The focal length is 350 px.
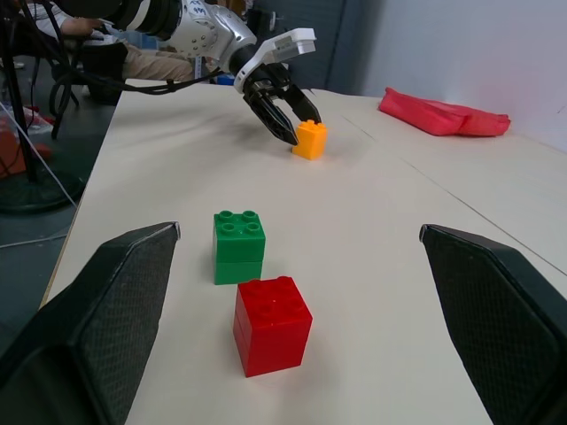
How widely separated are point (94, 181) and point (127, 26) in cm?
16.2

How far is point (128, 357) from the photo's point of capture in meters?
0.068

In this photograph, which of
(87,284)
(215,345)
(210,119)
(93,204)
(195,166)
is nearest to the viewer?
(87,284)

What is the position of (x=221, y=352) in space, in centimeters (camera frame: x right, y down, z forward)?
(-3.0, 7.3, 17.9)

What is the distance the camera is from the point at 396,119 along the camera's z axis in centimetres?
68.7

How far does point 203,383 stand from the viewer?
0.536ft

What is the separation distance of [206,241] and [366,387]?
14.6cm

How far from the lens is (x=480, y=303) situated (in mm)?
73

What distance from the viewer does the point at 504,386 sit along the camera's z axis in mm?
66

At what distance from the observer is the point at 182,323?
0.192m

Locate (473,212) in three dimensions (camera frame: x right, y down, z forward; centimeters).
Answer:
(20.2, 0.1, 36.3)

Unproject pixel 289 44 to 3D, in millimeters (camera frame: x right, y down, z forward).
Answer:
(10, -183, 383)

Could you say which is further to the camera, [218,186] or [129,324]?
[218,186]

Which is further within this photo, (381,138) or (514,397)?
(381,138)

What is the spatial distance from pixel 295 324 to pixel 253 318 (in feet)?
0.063

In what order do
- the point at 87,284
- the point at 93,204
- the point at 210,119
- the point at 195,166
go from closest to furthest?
1. the point at 87,284
2. the point at 93,204
3. the point at 195,166
4. the point at 210,119

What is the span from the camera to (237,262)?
0.713 feet

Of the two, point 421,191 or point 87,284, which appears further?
point 421,191

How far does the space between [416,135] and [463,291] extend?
57.6cm

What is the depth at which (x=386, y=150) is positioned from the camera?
499 millimetres

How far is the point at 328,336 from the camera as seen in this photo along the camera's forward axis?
0.647 ft

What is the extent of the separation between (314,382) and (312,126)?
0.307 m

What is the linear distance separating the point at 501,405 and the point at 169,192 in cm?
29.1
